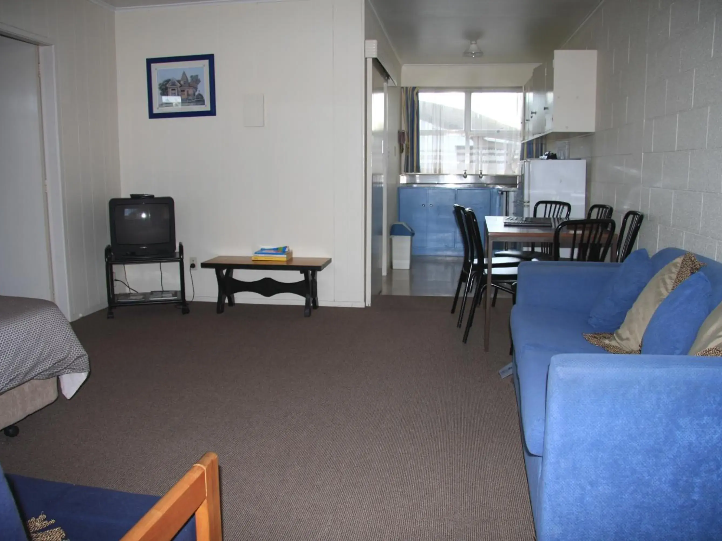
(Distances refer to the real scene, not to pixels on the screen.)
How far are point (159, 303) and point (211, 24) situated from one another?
2.33m

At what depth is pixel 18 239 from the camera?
4475 mm

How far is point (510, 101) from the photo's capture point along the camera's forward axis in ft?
27.6

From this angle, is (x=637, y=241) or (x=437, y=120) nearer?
(x=637, y=241)

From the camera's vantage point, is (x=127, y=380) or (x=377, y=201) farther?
(x=377, y=201)

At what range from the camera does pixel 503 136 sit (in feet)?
27.7

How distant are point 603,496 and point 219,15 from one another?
4.69m

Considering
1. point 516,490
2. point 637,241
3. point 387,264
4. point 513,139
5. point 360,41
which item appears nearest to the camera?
point 516,490

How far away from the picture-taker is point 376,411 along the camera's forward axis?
2912 millimetres

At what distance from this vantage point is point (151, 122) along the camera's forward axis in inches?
205

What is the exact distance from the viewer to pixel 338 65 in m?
4.90

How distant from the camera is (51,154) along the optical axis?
4.44m

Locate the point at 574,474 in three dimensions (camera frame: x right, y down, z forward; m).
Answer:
(0.54, 0.52, 1.58)

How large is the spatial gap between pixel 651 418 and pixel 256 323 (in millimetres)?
3386

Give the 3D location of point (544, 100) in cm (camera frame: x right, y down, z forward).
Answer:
(169, -157, 568)

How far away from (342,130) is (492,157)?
4.04 meters

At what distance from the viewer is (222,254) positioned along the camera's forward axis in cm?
528

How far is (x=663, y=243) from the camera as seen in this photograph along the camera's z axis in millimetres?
3502

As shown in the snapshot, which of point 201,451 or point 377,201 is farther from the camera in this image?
point 377,201

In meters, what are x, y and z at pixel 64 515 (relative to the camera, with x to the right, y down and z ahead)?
(-0.67, 0.55, 1.37)

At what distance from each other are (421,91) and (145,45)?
14.1ft

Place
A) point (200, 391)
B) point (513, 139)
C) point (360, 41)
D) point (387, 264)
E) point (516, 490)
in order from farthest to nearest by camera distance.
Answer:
point (513, 139)
point (387, 264)
point (360, 41)
point (200, 391)
point (516, 490)

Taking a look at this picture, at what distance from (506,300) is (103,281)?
343 cm
